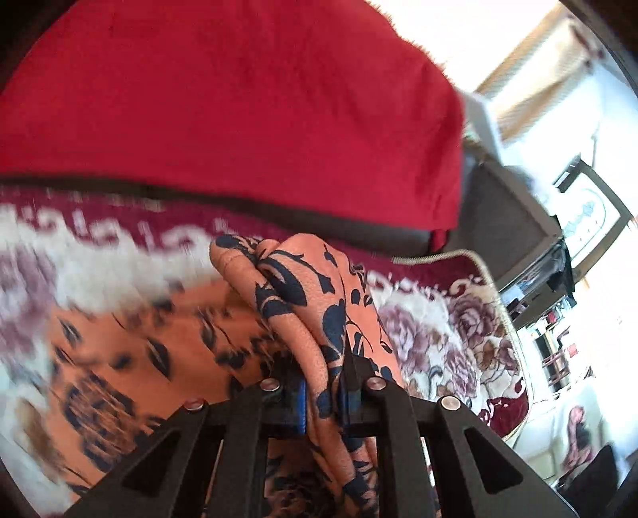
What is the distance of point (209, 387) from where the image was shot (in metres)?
0.15

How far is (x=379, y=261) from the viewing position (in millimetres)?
491

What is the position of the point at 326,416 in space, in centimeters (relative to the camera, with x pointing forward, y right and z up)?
(8.2, 0.3, -5.5)

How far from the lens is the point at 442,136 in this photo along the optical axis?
462 mm

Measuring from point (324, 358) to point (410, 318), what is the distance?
1.194ft

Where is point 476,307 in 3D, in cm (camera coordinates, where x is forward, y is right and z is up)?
(51.0, 39.2, -8.5)

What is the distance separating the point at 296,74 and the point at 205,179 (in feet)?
0.75

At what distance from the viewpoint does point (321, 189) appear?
1.313 feet

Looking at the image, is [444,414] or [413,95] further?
[413,95]

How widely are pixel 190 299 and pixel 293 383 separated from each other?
0.15 m

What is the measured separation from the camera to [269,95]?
0.30m

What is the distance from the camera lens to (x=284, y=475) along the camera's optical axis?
0.14m

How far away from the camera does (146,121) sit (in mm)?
232

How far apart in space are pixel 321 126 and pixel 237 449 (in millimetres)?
430

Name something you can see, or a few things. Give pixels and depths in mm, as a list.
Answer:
- bright red blanket (239, 99): 286 mm

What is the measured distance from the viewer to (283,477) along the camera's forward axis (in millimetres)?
135

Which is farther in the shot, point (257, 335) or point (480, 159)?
point (480, 159)

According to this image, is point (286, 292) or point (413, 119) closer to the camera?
point (286, 292)
